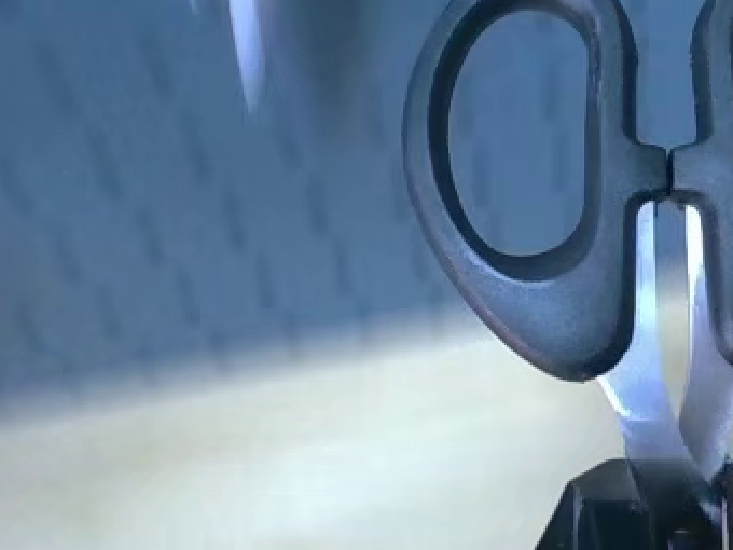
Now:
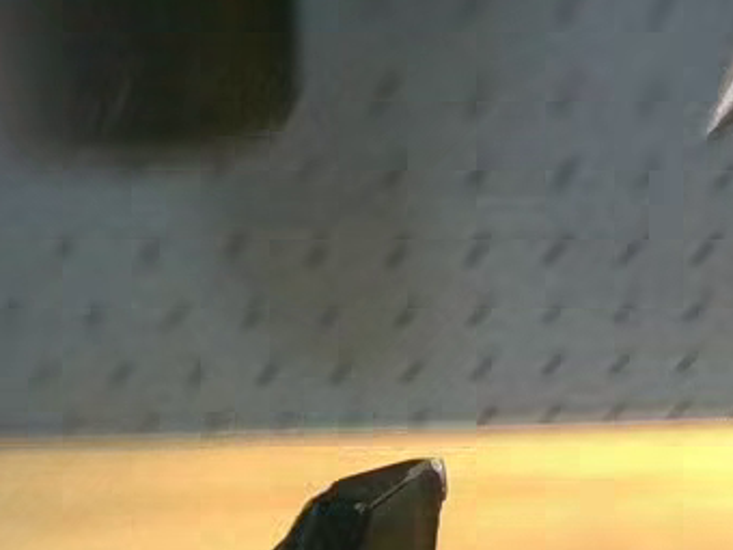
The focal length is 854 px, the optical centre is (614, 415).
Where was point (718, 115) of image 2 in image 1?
[253, 95]
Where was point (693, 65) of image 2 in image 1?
[195, 47]
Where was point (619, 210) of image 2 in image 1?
[206, 213]
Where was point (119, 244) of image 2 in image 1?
out of view
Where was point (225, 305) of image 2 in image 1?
out of view
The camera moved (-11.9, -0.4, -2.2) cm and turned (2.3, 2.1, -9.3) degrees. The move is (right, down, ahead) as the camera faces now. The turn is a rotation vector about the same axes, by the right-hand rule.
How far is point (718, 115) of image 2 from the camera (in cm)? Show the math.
Same point in image 1: (253, 95)
Lens distortion: small
Corrected for the turn = (253, 95) rotated by (-2.3, -2.1, 9.3) degrees = (276, 73)
Shift in x = 276 - 718 = -442 px
Pixels from centre = 276 - 614 = -338 px
Depth = (focal length × move right - pixels from centre × move ahead) / shift = (854 × (-11.9) - (-338) × (-2.2)) / (-442) = (-10162.6 - 743.6) / (-442) = -10906.2 / (-442) = 24.7 cm
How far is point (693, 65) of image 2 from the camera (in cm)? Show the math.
Same point in image 1: (195, 47)
Lens distortion: small
Corrected for the turn = (195, 47) rotated by (-2.3, -2.1, 9.3) degrees = (226, 16)
Shift in x = 226 - 693 = -467 px
Pixels from centre = 226 - 614 = -388 px
Depth = (focal length × move right - pixels from centre × move ahead) / shift = (854 × (-11.9) - (-388) × (-2.2)) / (-467) = (-10162.6 - 853.6) / (-467) = -11016.2 / (-467) = 23.6 cm
